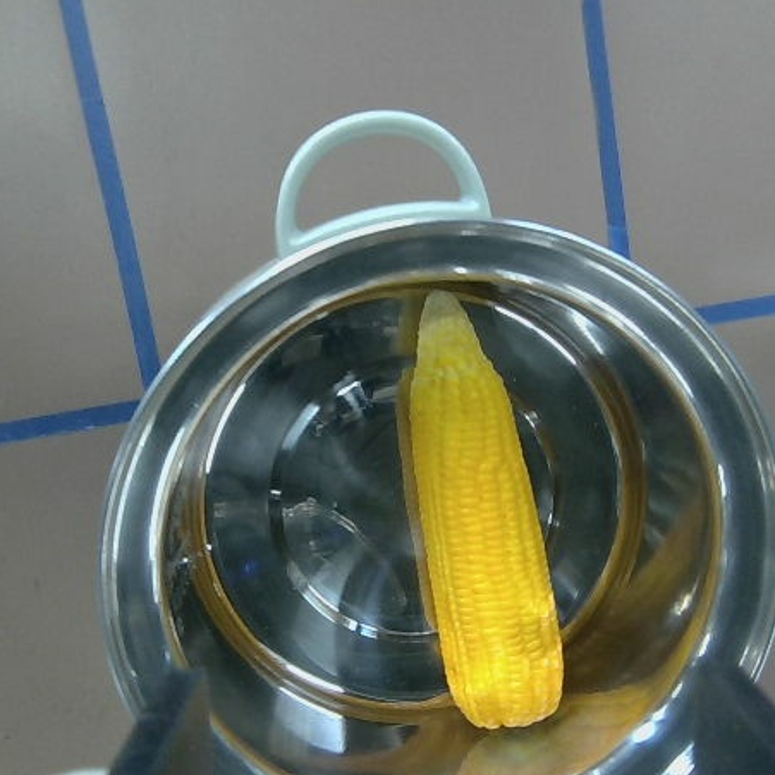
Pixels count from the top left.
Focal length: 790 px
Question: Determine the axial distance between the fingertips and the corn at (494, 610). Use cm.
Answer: 14.8

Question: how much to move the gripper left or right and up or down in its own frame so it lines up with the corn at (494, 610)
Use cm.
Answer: right by 3.1 and down by 4.2

